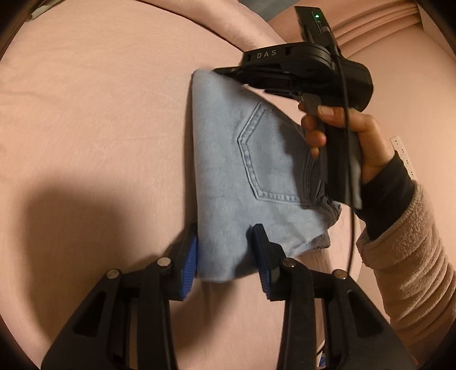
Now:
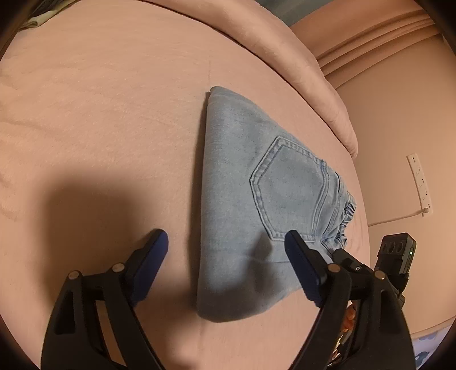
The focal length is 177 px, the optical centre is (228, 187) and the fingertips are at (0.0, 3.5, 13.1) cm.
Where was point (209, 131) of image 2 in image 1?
[196, 102]
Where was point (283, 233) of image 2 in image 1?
[271, 193]
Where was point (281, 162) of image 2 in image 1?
[267, 124]
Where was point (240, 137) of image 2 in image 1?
[224, 105]
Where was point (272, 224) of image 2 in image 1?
[259, 183]
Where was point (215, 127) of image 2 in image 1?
[201, 98]
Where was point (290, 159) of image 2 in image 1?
[274, 123]
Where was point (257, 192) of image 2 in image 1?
[246, 151]
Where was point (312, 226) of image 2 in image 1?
[305, 190]
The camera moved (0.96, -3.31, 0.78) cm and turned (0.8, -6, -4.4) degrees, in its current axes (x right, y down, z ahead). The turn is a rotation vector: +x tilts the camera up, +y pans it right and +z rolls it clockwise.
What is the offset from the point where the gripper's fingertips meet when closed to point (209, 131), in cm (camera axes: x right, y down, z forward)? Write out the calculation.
Match in image 1: (196, 102)
Lens distortion: too large to triangulate
Estimated depth ≈ 13.9 cm
Right of the camera ≈ -1.5 cm
Down from the camera ≈ -4.6 cm
Offset = (right, down, depth) − fingertips = (-1.5, -4.6, 13.9) − (0.0, 3.5, 13.1) = (-1.5, -8.1, 0.8) cm
Between the fingers? no
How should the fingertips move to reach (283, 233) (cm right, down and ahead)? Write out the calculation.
Match in image 1: (271, 193)
Lens distortion: too large to triangulate
Estimated depth ≈ 14.7 cm
Right of the camera ≈ 4.8 cm
Down from the camera ≈ 4.1 cm
Offset = (right, down, depth) − fingertips = (4.8, 4.1, 14.7) − (0.0, 3.5, 13.1) = (4.8, 0.6, 1.6) cm
Between the fingers? maybe
